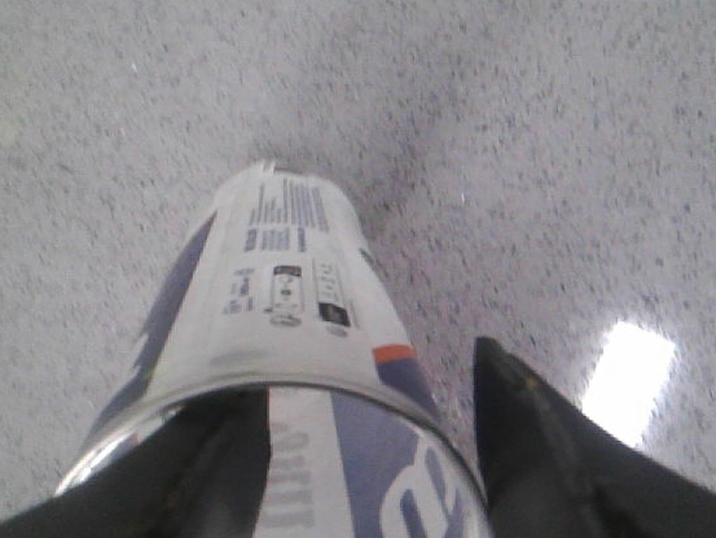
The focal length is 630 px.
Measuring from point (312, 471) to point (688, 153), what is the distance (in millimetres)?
230

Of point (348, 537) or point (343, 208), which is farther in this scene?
point (343, 208)

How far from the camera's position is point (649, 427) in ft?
0.894

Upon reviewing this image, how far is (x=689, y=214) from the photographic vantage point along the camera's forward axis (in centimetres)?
28.0

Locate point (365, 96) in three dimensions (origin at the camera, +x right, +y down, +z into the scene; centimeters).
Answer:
(0.4, -8.7, 31.8)

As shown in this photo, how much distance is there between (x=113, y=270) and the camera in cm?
33.3

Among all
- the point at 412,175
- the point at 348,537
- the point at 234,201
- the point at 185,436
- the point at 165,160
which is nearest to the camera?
the point at 185,436

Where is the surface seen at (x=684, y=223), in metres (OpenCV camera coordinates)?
(0.144, -0.020, 0.280)

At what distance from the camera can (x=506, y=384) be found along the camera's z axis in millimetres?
109

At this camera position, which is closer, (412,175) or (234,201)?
(234,201)

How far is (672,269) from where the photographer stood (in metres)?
0.278

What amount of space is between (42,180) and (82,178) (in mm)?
24

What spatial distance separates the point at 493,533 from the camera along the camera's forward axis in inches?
4.58

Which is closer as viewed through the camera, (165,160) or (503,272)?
(503,272)

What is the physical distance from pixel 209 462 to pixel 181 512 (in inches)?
0.40

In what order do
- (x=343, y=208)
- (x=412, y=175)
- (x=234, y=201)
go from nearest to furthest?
(x=234, y=201)
(x=343, y=208)
(x=412, y=175)

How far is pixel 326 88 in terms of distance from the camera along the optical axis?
0.323 metres

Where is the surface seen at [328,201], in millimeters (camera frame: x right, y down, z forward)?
(-12, -27, 256)

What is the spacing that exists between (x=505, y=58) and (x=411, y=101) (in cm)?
5.0

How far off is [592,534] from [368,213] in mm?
241

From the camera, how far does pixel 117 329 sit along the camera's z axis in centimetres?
32.8

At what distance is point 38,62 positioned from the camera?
14.15 inches

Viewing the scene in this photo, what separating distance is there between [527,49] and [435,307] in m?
0.132
